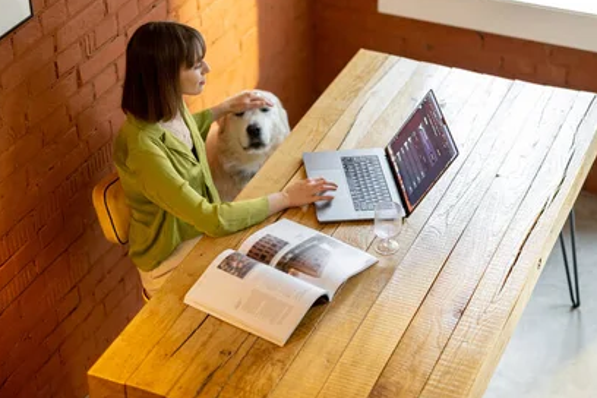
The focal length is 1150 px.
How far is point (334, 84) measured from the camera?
365 centimetres

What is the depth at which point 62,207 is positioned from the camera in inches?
125

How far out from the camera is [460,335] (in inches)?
105

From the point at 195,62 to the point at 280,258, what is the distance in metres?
0.56

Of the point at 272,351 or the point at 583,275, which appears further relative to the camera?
the point at 583,275

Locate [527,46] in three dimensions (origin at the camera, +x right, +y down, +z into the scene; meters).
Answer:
(0.85, -0.57, 4.30)

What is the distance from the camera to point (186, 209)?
2907 millimetres

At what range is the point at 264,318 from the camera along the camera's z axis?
2.66m

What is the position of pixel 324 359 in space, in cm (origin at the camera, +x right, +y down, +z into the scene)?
(6, 36, 258)

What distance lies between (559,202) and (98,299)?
140 centimetres

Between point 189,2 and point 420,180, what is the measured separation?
0.99m

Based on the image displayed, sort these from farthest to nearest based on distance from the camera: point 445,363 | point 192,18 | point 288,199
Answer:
point 192,18 → point 288,199 → point 445,363

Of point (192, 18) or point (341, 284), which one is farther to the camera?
point (192, 18)

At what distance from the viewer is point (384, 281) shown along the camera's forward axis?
9.27 ft

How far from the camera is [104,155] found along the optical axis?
332cm

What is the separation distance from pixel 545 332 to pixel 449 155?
85cm

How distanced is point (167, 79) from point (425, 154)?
77 centimetres

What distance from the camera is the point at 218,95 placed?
12.9 ft

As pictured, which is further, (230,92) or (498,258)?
(230,92)

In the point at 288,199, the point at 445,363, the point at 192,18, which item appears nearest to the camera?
the point at 445,363

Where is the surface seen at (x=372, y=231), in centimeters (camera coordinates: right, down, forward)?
(19, 9, 299)

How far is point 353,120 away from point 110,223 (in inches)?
32.2

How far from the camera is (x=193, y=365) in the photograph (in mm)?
2567
